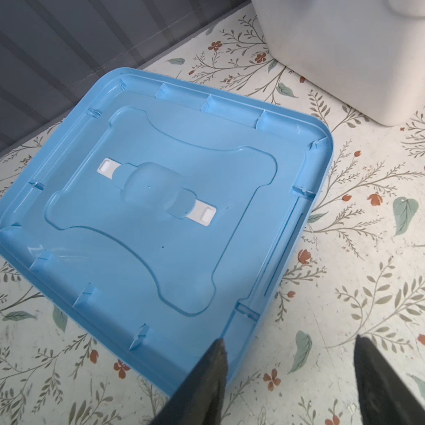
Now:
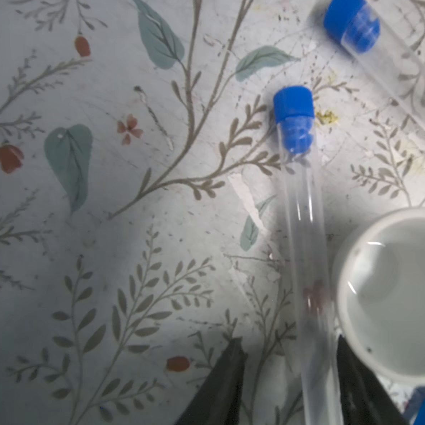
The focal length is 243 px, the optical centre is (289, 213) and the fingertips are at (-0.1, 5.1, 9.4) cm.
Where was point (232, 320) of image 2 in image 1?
out of view
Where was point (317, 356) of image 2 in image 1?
out of view
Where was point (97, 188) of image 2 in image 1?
[412, 230]
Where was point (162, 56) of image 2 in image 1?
out of view
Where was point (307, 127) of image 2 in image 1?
out of view
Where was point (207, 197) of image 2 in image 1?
out of view
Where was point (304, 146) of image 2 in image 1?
out of view
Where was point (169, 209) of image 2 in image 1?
out of view
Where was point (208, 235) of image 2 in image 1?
out of view
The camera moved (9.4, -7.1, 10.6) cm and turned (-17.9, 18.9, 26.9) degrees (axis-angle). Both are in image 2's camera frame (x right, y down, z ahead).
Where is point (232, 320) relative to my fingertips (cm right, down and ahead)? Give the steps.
In image 1: out of view, so can't triangulate
Depth ≈ 10.1 cm
Right of the camera ≈ -2.4 cm
Down from the camera ≈ 4.2 cm
From the fingertips = (right, down, depth) - fingertips = (-2.4, 4.2, 10.1) - (-0.1, 5.1, 9.4) = (-2.3, -0.9, 0.7) cm
Is that point where the fingertips would close? maybe
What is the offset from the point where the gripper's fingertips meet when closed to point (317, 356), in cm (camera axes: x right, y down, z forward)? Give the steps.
In image 1: out of view, so can't triangulate
Depth ≈ 10.1 cm
Right of the camera ≈ 1.1 cm
Down from the camera ≈ 5.6 cm
From the fingertips = (right, down, depth) - fingertips = (1.1, 5.6, 10.1) - (-0.1, 5.1, 9.4) = (1.2, 0.5, 0.7) cm
Is that point where the fingertips would close? yes
